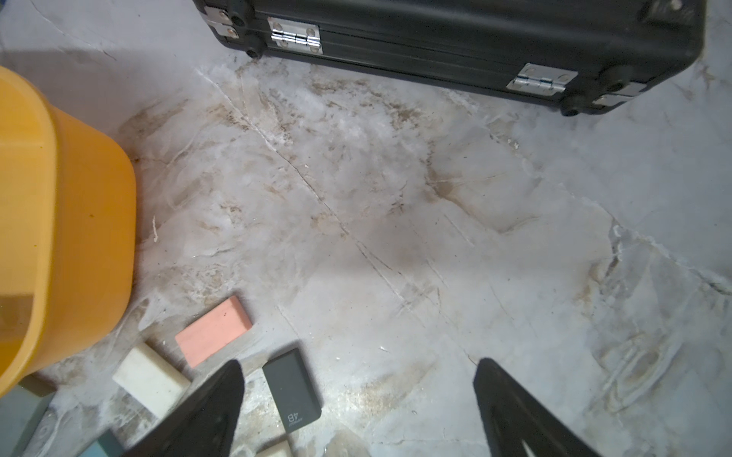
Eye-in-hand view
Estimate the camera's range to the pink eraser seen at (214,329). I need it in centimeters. The pink eraser seen at (214,329) sits about 17.6cm away.
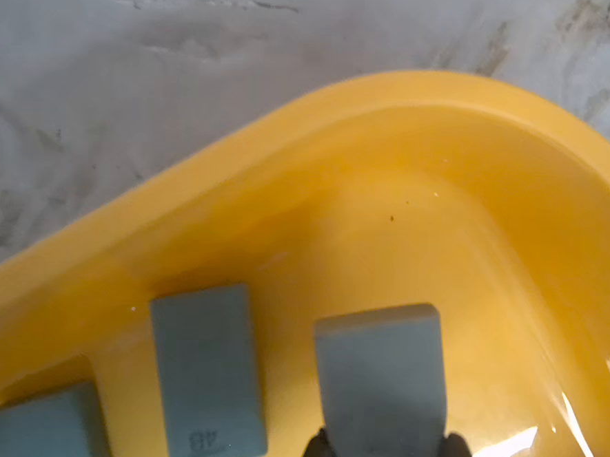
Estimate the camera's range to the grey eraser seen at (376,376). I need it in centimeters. The grey eraser seen at (376,376) sits about 8.6cm away.
